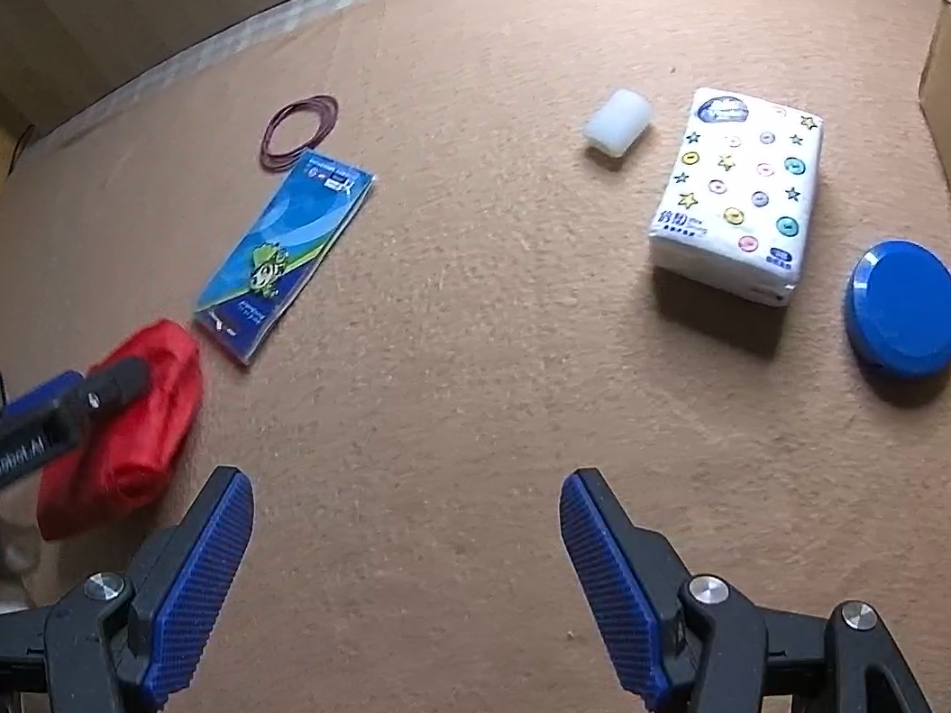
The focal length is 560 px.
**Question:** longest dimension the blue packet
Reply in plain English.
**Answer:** My estimate is 11.2 cm.

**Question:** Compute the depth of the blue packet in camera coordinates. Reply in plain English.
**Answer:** That's 27.7 cm.

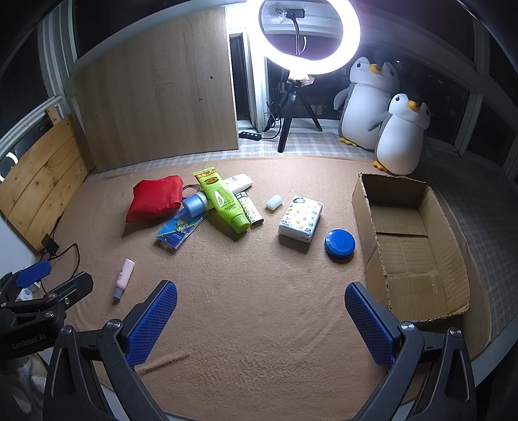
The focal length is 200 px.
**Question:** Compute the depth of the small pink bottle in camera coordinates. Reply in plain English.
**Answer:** That's 28.9 cm.

